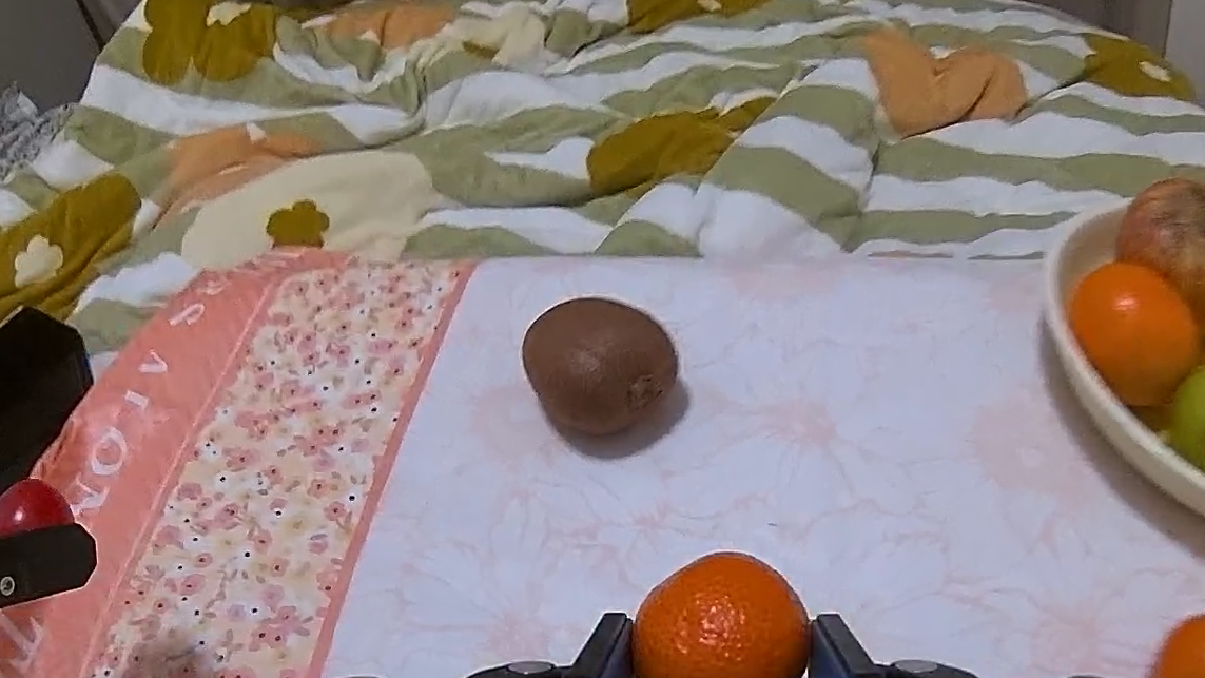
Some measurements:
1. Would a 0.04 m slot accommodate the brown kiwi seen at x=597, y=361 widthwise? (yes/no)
No.
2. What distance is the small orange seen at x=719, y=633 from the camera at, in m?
It's 0.126 m away.
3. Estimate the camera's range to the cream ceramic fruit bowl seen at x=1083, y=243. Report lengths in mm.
That's 321 mm.
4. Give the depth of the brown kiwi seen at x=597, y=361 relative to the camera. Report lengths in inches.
It's 10.7 in away.
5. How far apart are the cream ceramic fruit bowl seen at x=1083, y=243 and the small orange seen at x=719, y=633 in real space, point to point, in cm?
28.4 cm
